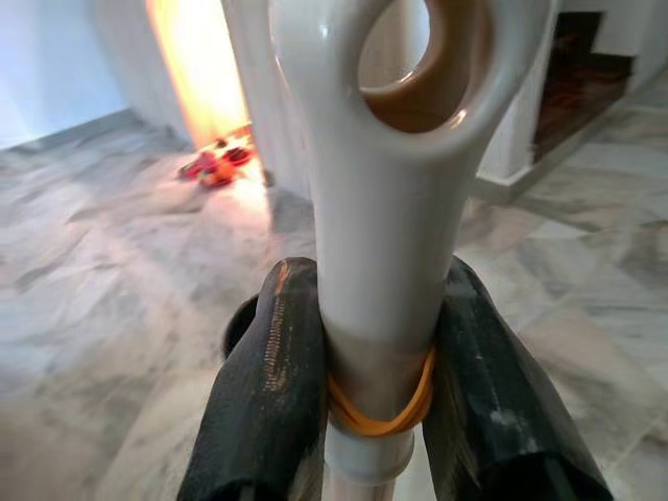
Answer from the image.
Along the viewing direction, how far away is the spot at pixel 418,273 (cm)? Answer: approximately 6.1 cm
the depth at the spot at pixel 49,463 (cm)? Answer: approximately 90.5 cm
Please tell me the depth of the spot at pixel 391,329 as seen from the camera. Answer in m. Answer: approximately 0.065 m
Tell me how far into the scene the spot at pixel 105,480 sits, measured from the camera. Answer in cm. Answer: approximately 86.7 cm
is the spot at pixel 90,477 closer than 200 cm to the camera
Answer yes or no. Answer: yes
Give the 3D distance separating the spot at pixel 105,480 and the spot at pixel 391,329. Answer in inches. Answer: approximately 41.2 in
